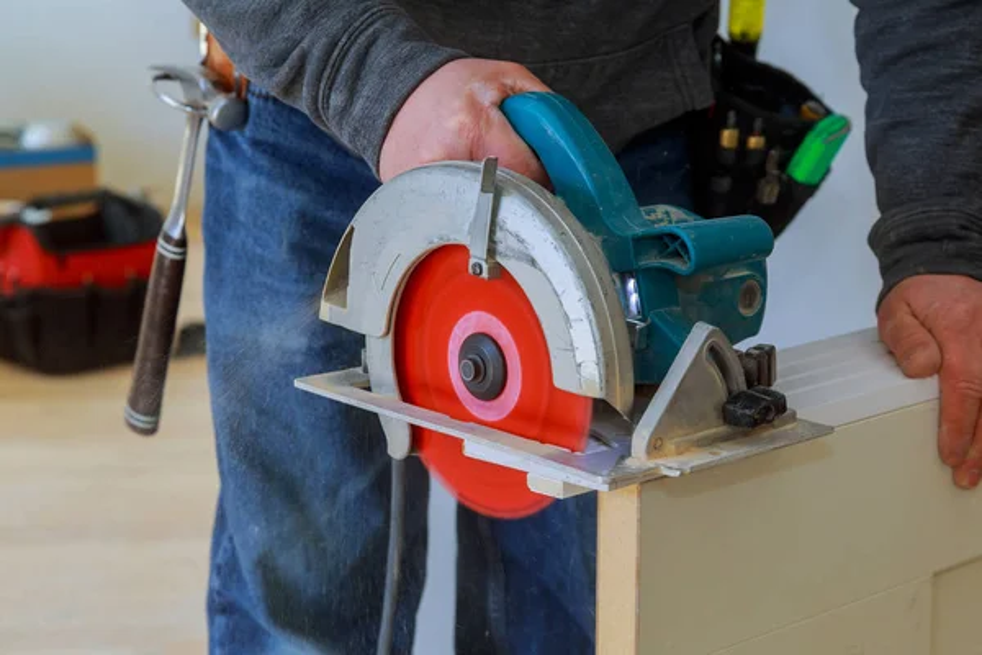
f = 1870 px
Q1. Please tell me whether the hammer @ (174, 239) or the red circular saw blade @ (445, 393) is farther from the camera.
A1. the hammer

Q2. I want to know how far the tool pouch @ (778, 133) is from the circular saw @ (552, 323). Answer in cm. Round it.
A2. around 56 centimetres

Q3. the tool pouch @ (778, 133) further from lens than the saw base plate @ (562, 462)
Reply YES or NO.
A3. YES

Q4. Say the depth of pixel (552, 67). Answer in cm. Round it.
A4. around 138 centimetres

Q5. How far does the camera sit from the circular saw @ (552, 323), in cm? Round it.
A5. around 108 centimetres

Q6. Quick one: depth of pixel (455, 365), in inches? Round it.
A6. around 45 inches

